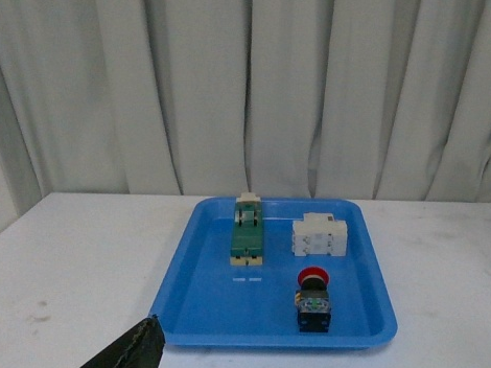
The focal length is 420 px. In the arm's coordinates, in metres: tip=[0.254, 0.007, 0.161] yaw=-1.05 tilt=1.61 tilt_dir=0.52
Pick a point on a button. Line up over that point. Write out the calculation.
Button: pixel (313, 298)
Where the gripper would land: below the picture
Gap right in the picture ≈ 0.026 m
Gap up in the picture ≈ 0.294 m
Picture right, in the arm's axes = (cos(yaw), sin(yaw)) = (cos(-1.05), sin(-1.05)) = (0.498, -0.867)
Picture up, in the arm's axes = (-sin(yaw), cos(yaw)) = (0.867, 0.498)
Move = gap right × picture right + gap up × picture up = 0.026 × (0.498, -0.867) + 0.294 × (0.867, 0.498) = (0.268, 0.124) m
Goal = tip + move = (0.254, 0.007) + (0.268, 0.124) = (0.522, 0.131) m
Length of the move = √(0.268² + 0.124²) = 0.295 m
Lined up before moving (within 0.02 m)? 0.295 ≥ 0.02, so no
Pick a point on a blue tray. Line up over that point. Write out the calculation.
Blue tray: pixel (205, 302)
Where the gripper would land: below the picture
Gap right in the picture ≈ -0.102 m
Gap up in the picture ≈ 0.327 m
Picture right, in the arm's axes = (cos(yaw), sin(yaw)) = (cos(-1.05), sin(-1.05)) = (0.498, -0.867)
Picture up, in the arm's axes = (-sin(yaw), cos(yaw)) = (0.867, 0.498)
Move = gap right × picture right + gap up × picture up = -0.102 × (0.498, -0.867) + 0.327 × (0.867, 0.498) = (0.233, 0.251) m
Goal = tip + move = (0.254, 0.007) + (0.233, 0.251) = (0.487, 0.258) m
Length of the move = √(0.233² + 0.251²) = 0.342 m
Lined up before moving (within 0.02 m)? 0.342 ≥ 0.02, so no
